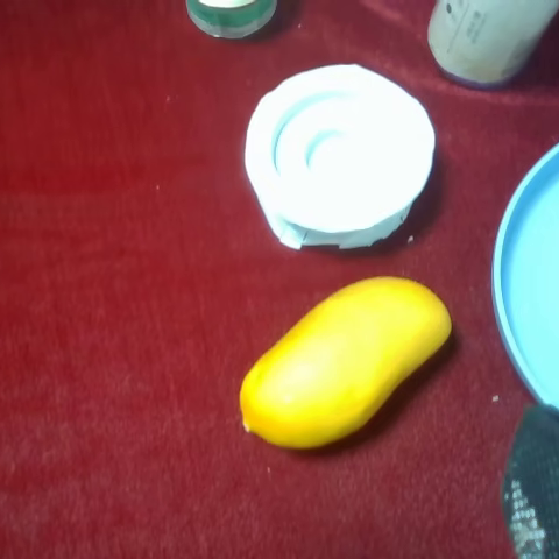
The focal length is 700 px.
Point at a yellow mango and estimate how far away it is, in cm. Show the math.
Position in the image: (346, 362)
Opposite edges: (264, 439), (420, 283)
Span in pixels = sqrt((420 - 264)^2 + (439 - 283)^2) = 221 px
True span ≈ 11.4 cm
Distance from the camera = focal length * true span / span in pixels = 700 * 11.4 / 221 = 36.1 cm
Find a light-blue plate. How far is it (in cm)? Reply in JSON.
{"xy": [532, 280], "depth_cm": 39.9}
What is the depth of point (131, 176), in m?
0.44
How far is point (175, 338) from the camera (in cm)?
40.9
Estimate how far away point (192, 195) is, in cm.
43.3
